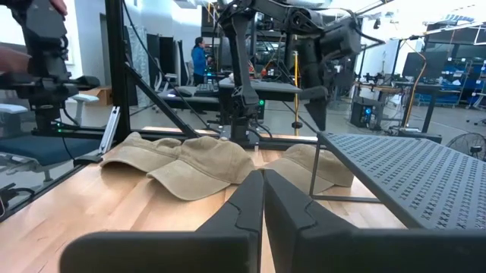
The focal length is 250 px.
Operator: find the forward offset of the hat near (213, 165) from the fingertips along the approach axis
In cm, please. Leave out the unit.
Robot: 38.6
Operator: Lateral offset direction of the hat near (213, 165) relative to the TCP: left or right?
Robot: left
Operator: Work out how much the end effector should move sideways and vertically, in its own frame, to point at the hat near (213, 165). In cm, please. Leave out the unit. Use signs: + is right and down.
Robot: [-7.5, 19.0]
